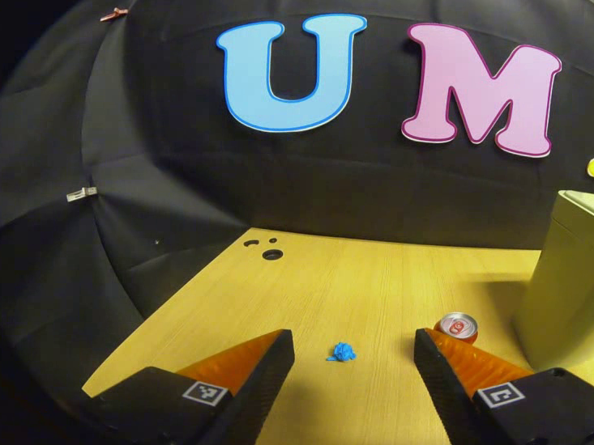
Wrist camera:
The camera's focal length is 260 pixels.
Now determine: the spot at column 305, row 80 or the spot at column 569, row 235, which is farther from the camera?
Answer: spot at column 305, row 80
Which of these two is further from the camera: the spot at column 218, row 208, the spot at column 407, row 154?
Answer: spot at column 218, row 208
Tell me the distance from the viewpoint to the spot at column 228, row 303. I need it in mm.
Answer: 456
